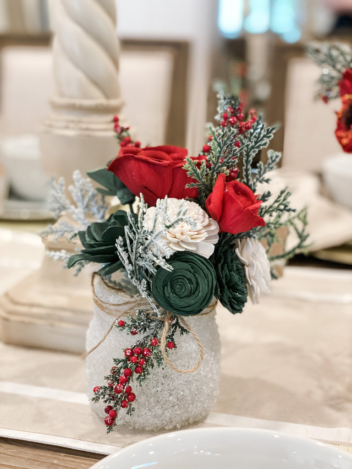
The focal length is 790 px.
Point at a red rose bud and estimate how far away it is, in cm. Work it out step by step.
Location: (154, 172)
Edges: (111, 162), (194, 181)
Apparent size = sqrt((194 - 111)^2 + (181 - 162)^2) = 85 px
Actual size ≈ 6.4 cm
Distance = focal length * actual size / apparent size = 790 * 6.4 / 85 = 59.5 cm
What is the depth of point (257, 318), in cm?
87.4
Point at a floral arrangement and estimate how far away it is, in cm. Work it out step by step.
Location: (179, 235)
Edges: (95, 399), (250, 111)
Apparent size = sqrt((250 - 95)^2 + (399 - 111)^2) = 327 px
Actual size ≈ 24.7 cm
Distance = focal length * actual size / apparent size = 790 * 24.7 / 327 = 59.7 cm
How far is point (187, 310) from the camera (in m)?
0.566
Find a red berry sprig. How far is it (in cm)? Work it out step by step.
Location: (134, 365)
Edges: (104, 421), (158, 320)
Apparent size = sqrt((158 - 104)^2 + (421 - 320)^2) = 115 px
Actual size ≈ 8.5 cm
Distance = focal length * actual size / apparent size = 790 * 8.5 / 115 = 58.4 cm
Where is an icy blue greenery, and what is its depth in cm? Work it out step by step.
Location: (73, 212)
Edges: (63, 266), (80, 174)
Apparent size = sqrt((80 - 63)^2 + (266 - 174)^2) = 94 px
Actual size ≈ 8.1 cm
Distance = focal length * actual size / apparent size = 790 * 8.1 / 94 = 68.1 cm
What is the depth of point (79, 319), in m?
0.764
